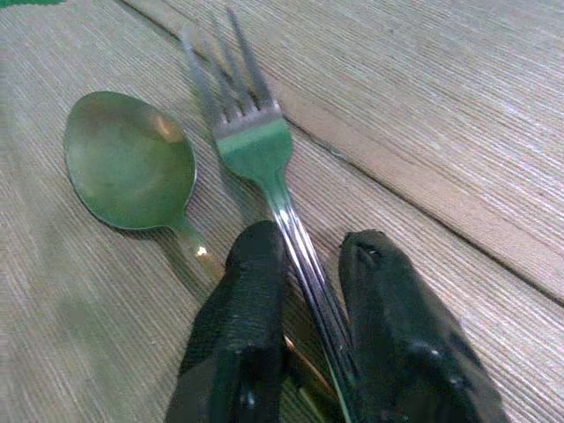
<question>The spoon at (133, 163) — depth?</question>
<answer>12.2 centimetres</answer>
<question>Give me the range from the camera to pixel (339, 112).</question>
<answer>12.9 centimetres</answer>
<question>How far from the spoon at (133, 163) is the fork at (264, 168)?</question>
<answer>4.6 centimetres</answer>
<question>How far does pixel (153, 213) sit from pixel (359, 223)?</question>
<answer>6.6 centimetres</answer>
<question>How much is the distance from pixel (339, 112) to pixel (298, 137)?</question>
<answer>1.7 centimetres</answer>
